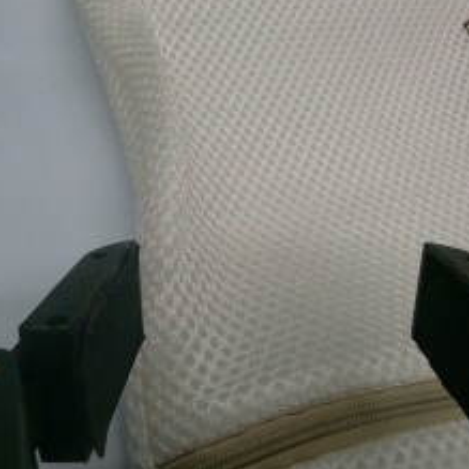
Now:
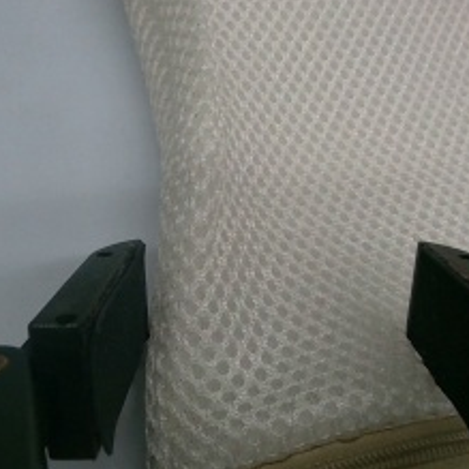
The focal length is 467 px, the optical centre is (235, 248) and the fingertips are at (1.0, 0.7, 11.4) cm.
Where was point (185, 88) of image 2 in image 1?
[152, 142]
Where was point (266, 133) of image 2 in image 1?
[222, 176]
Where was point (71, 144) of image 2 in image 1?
[59, 193]
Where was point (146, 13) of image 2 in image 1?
[120, 85]
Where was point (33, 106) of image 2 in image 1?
[25, 163]
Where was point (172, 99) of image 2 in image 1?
[143, 151]
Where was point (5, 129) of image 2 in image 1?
[2, 183]
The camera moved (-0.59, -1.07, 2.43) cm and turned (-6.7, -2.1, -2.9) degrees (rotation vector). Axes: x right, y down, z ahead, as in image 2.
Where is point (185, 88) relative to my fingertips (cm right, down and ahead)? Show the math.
Match in image 1: (152, 142)
Lens distortion: small
With the camera's turn undone = (152, 142) rotated by (6.7, 2.1, 2.9) degrees = (174, 80)
Disparity in x = 174 - 185 = -11 px
Pixels from centre = 174 - 235 = -61 px
Depth = (focal length * move right - pixels from centre * move ahead) / disparity = (467 * (-0.59) - (-61) * 2.43) / (-11) = (-275.53 - (-148.23)) / (-11) = -127.3 / (-11) = 11.6 cm
Right of the camera = (x - centre x) * depth / focal length = (185 - 235) * 11.6 / 467 = -1.2 cm
Down from the camera = (y - centre y) * depth / focal length = (88 - 248) * 11.6 / 467 = -4.0 cm
Offset = (right, down, depth) - fingertips = (-1.2, -4.0, 11.6) - (1.0, 0.7, 11.4) = (-2.2, -4.7, 0.2) cm
Would closing now pinch that exact spot? no
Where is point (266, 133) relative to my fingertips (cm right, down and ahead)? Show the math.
Match in image 1: (222, 176)
Lens distortion: small
With the camera's turn undone = (222, 176) rotated by (6.7, 2.1, 2.9) degrees = (244, 119)
Disparity in x = 244 - 266 = -22 px
Pixels from centre = 244 - 235 = 9 px
Depth = (focal length * move right - pixels from centre * move ahead) / disparity = (467 * (-0.59) - 9 * 2.43) / (-22) = (-275.53 - 21.87) / (-22) = -297.4 / (-22) = 13.5 cm
Right of the camera = (x - centre x) * depth / focal length = (266 - 235) * 13.5 / 467 = 0.9 cm
Down from the camera = (y - centre y) * depth / focal length = (133 - 248) * 13.5 / 467 = -3.3 cm
Offset = (right, down, depth) - fingertips = (0.9, -3.3, 13.5) - (1.0, 0.7, 11.4) = (-0.1, -4.0, 2.1) cm
Would closing now pinch that exact spot? no
